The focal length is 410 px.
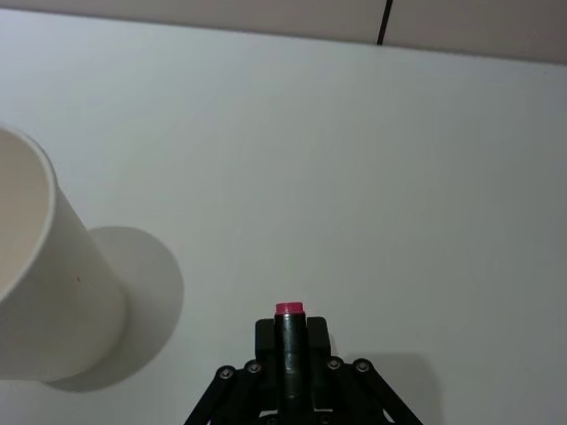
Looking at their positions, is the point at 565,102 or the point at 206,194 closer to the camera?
the point at 206,194

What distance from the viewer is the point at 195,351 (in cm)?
21.3

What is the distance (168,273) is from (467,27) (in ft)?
0.928

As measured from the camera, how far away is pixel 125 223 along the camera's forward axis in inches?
9.51

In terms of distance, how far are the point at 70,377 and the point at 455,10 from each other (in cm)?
35.3

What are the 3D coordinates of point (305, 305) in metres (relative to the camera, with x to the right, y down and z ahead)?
(0.012, 0.051, 0.223)

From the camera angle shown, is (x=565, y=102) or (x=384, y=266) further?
(x=565, y=102)

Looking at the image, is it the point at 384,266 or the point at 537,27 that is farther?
the point at 537,27

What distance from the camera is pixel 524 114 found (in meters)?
0.279

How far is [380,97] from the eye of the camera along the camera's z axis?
0.951ft

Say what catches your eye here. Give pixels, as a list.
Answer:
- pen holder [19, 272]

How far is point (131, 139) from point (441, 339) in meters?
0.229

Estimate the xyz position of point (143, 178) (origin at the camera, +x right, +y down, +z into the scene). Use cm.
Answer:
(-9.0, -2.2, 25.7)

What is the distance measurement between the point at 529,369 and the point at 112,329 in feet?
0.717

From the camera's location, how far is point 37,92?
0.981ft

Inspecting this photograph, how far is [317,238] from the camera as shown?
239 millimetres

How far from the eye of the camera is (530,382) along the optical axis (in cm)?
21.0

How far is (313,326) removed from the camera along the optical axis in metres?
0.149
